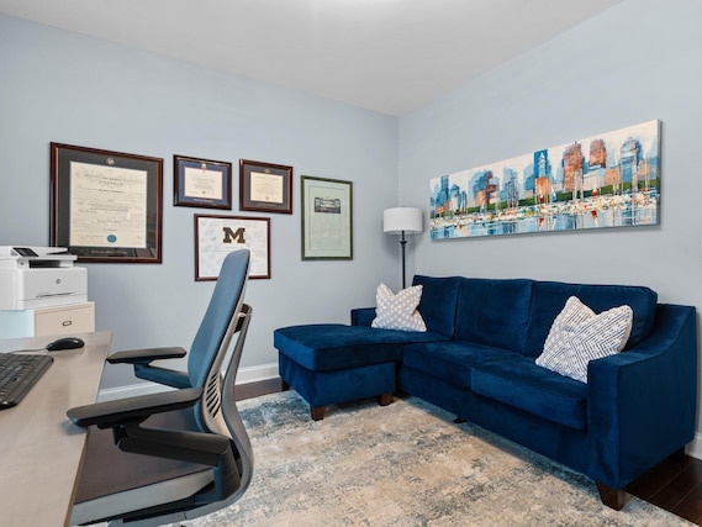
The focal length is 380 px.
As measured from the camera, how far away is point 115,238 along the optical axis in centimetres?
271

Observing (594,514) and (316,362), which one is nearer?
(594,514)

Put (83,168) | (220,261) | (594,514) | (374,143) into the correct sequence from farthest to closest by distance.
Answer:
(374,143), (220,261), (83,168), (594,514)

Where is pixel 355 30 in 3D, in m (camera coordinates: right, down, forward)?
(0.03, -1.60, 2.59)

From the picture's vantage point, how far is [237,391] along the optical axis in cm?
303

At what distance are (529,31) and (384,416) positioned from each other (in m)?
2.86

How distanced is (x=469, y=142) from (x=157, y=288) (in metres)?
2.89

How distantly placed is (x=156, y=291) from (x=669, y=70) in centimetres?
364

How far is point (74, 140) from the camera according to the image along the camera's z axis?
102 inches

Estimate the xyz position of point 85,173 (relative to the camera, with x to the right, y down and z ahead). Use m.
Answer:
(-1.87, -0.64, 2.62)

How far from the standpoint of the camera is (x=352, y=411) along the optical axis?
268 centimetres

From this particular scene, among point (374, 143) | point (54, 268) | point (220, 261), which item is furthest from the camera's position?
point (374, 143)

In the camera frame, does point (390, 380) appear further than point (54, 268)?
Yes

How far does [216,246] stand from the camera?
312cm

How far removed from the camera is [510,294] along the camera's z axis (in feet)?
9.02

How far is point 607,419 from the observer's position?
5.31 ft

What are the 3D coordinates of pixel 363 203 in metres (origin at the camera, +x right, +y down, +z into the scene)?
(0.13, -0.63, 3.92)

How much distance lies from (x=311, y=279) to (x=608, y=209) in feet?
7.83

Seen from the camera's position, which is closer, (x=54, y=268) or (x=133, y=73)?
(x=54, y=268)

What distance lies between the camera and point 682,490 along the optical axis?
5.80 feet

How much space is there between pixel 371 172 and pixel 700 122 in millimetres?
2541

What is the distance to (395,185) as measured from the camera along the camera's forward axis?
414cm

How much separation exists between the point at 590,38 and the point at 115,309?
3.78 meters
